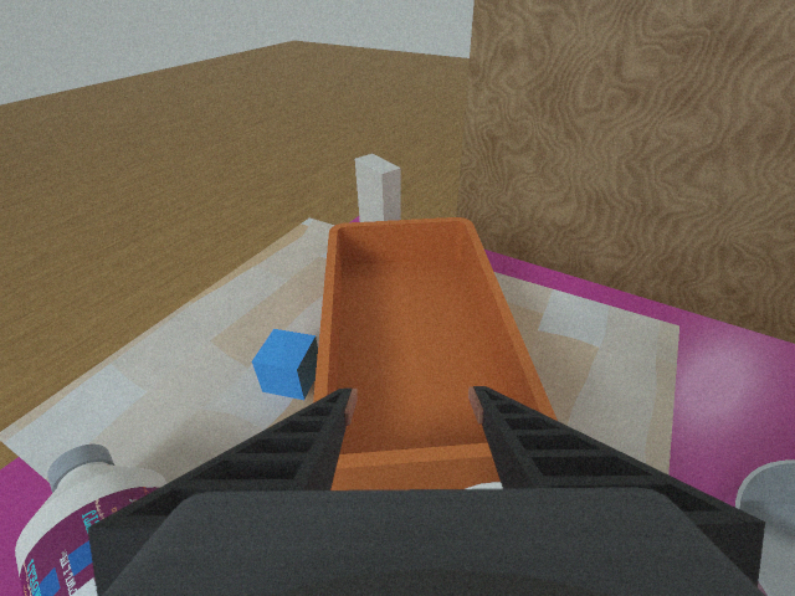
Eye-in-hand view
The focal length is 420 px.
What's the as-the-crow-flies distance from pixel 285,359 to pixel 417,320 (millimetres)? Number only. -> 125
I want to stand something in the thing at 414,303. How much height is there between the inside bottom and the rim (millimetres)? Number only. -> 46
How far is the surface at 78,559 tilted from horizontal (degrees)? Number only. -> 6
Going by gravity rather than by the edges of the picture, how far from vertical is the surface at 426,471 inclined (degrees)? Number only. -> 0
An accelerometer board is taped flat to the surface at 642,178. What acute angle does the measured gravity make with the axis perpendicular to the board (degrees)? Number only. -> 90
